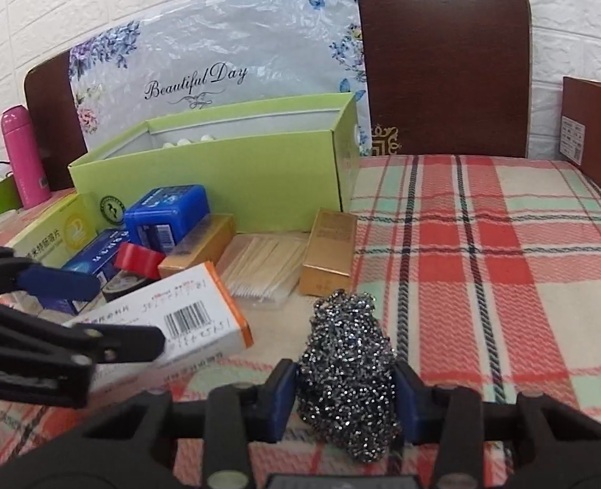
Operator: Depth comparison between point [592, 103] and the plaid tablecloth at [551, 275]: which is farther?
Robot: point [592, 103]
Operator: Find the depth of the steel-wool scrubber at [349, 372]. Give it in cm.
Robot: 12.7
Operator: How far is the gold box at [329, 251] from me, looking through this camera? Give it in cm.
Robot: 25.8
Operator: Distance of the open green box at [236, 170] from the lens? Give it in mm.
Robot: 314
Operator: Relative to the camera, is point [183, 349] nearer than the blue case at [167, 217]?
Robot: yes
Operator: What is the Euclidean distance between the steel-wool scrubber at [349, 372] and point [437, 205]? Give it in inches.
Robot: 10.0
